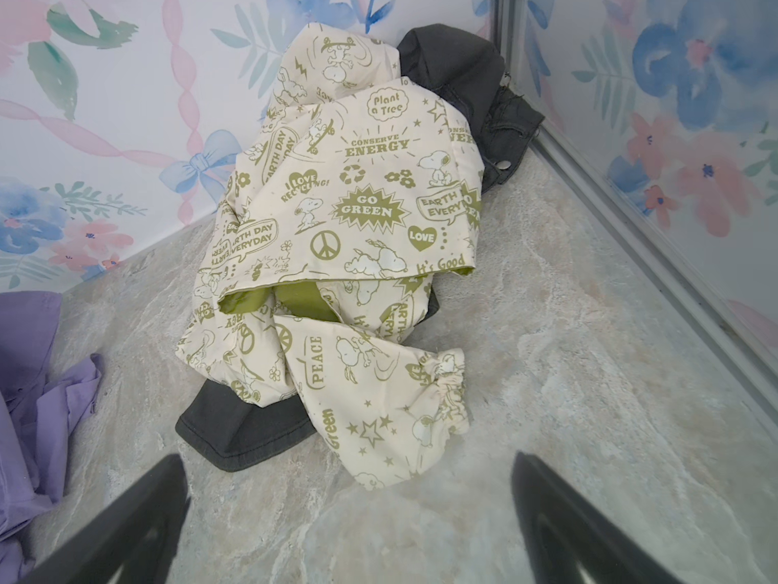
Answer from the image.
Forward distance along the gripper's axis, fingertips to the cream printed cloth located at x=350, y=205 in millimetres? 300
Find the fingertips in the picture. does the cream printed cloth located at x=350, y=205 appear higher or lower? higher
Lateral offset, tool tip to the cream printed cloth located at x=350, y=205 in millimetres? 4 to the right
